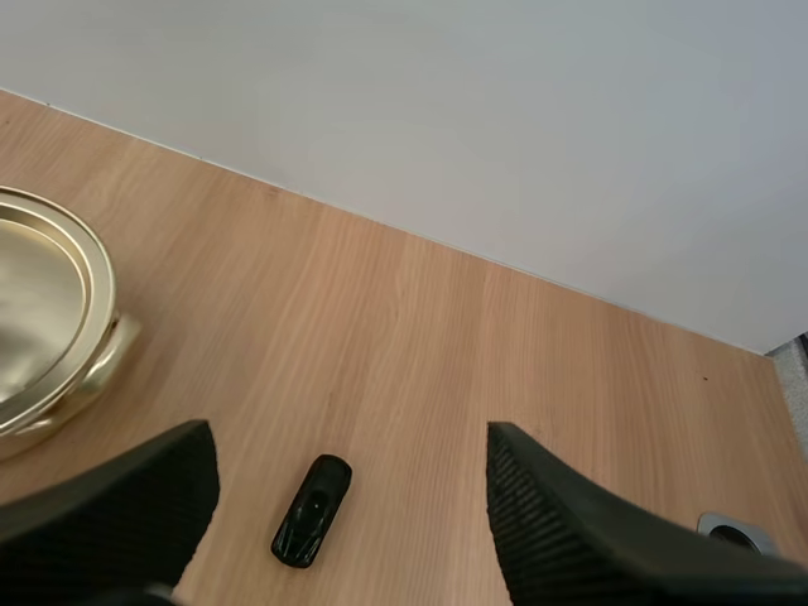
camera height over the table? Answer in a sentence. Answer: It's 337 mm up.
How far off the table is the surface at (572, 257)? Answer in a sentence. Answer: Its height is 38 mm.
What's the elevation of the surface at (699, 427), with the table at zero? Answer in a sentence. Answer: Its height is 0 mm.
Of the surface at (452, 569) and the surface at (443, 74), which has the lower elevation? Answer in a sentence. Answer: The surface at (452, 569) is lower.
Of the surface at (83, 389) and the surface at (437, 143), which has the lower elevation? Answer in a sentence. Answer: It's the surface at (83, 389).
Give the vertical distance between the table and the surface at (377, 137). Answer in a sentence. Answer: It's 88 mm up.
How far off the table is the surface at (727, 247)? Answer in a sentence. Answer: It's 107 mm up.
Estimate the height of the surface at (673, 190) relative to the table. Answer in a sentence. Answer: Its height is 138 mm.
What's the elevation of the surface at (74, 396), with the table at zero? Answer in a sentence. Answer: It's 75 mm up.
